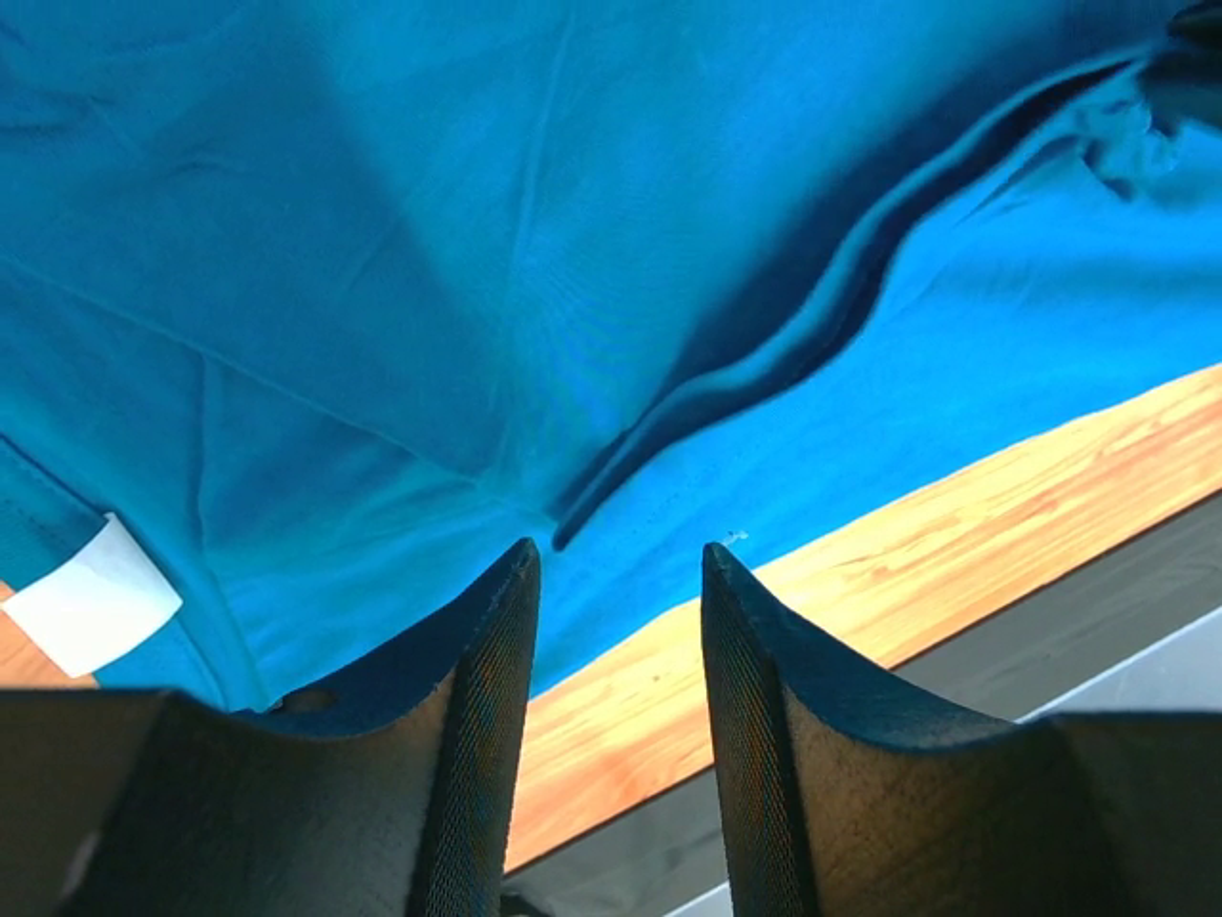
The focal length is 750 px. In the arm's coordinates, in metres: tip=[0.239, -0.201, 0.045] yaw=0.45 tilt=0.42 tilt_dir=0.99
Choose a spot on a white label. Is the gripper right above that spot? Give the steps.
White label: at (107, 600)
Spot straight below the gripper: (576, 485)
Offset right in the image ≈ -0.094 m
Offset up in the image ≈ 0.000 m
Image right, in the arm's axes = (cos(yaw), sin(yaw)) = (cos(0.45), sin(0.45)) = (0.900, 0.435)
Image up, in the arm's axes = (-sin(yaw), cos(yaw)) = (-0.435, 0.900)
Move = offset right × image right + offset up × image up = -0.094 × (0.900, 0.435) + 0.000 × (-0.435, 0.900) = (-0.085, -0.041) m
Target = tip + move = (0.239, -0.201) + (-0.085, -0.041) = (0.154, -0.242) m
Length of the move = √((-0.085)² + (-0.041)²) = 0.094 m
Lined up (within 0.02 m)? 0.094 ≥ 0.02, so no
